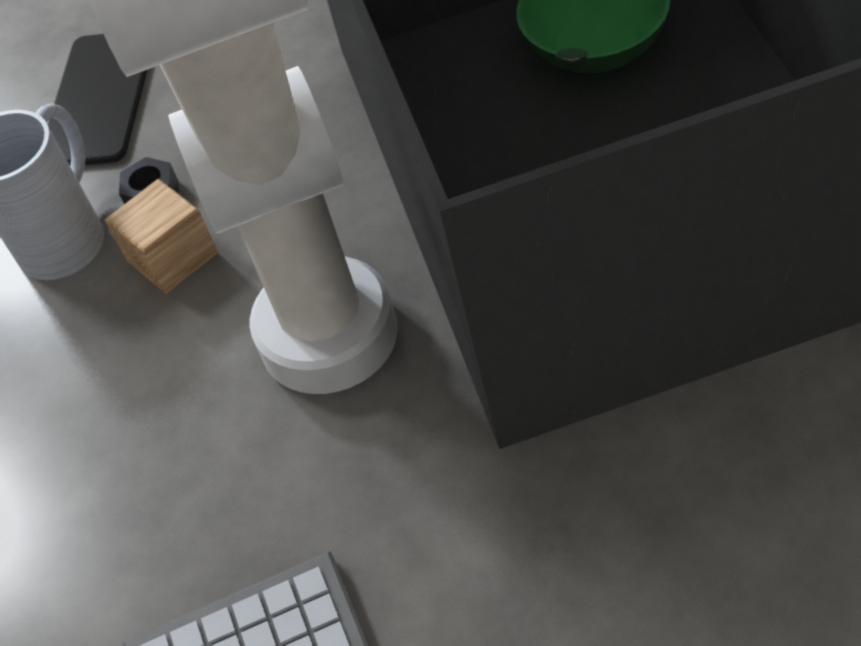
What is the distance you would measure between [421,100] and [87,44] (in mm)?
302

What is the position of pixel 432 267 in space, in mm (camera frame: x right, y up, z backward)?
(1, 35, -874)

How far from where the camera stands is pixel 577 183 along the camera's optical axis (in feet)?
2.217

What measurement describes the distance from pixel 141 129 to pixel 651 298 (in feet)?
1.588

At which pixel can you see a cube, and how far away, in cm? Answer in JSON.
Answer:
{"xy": [161, 235], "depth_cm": 92.7}

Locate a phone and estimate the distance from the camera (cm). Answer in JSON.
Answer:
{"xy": [98, 101], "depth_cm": 108.4}

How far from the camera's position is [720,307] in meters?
0.790

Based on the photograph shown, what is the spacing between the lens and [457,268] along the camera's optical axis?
2.289 feet

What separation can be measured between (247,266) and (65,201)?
133 mm

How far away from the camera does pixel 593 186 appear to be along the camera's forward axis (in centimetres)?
68.0

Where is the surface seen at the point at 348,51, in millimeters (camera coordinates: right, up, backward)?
(-59, 197, -987)

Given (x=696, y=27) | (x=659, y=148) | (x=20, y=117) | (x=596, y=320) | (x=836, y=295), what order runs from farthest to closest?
(x=696, y=27) > (x=20, y=117) > (x=836, y=295) > (x=596, y=320) > (x=659, y=148)

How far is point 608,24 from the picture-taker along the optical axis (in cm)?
103.8

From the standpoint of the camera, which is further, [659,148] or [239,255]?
[239,255]

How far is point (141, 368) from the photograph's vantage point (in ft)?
3.026

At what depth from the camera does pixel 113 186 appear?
103.5 cm

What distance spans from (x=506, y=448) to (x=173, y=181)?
0.346m

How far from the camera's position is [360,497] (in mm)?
831

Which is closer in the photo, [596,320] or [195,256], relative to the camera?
[596,320]
